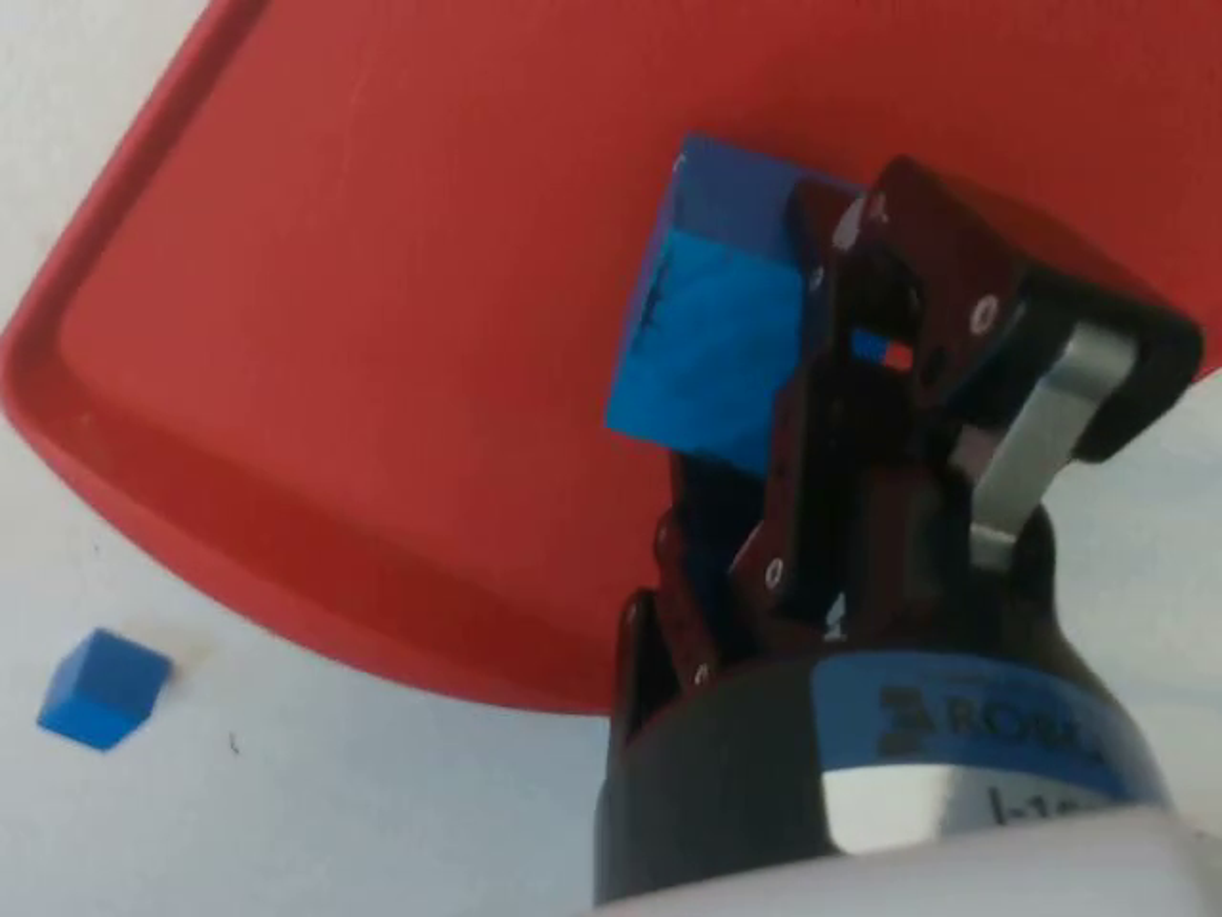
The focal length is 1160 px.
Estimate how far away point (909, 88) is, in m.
0.275
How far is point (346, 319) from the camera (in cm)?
32.1
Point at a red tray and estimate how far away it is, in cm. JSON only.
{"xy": [382, 287], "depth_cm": 31.3}
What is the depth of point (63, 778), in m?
0.492
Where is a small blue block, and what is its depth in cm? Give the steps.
Position in the image: (105, 688)
Opposite edges: (82, 744), (127, 641)
Size in the image = √((127 − 82)² + (744 − 641)²) = 112 px
Actual size ≈ 3.9 cm
Depth = focal length × actual size / size in the image = 1160 × 3.9 / 112 = 40.4 cm
